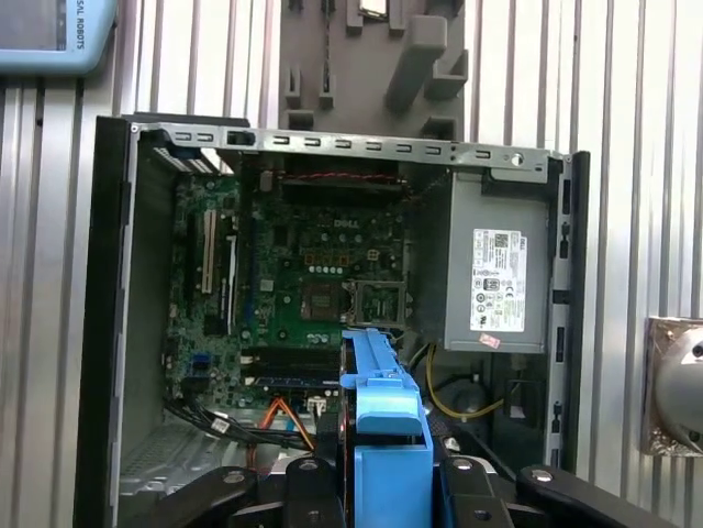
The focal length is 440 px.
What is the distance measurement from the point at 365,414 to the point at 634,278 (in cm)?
51.0

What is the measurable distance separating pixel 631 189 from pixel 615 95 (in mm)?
114

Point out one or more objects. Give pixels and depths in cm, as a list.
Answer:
- motherboard (313,276): 46.2 cm

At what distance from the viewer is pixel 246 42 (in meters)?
0.48

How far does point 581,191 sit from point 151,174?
1.147 ft

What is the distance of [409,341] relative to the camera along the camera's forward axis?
0.48 m

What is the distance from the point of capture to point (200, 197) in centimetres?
45.6

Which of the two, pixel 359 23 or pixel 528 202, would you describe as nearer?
pixel 528 202

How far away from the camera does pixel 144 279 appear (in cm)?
36.4

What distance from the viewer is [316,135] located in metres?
0.31

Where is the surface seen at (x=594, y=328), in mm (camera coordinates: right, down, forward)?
(286, 69, 504)

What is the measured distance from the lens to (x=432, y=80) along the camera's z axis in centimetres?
45.6

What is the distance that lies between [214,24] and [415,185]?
29.8 centimetres

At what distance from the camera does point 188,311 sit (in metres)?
0.45

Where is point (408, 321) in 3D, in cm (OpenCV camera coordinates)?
(6.0, 5.4, 44.5)

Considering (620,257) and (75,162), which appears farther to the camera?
(620,257)

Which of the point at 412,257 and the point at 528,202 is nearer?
the point at 528,202

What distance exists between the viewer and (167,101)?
476mm
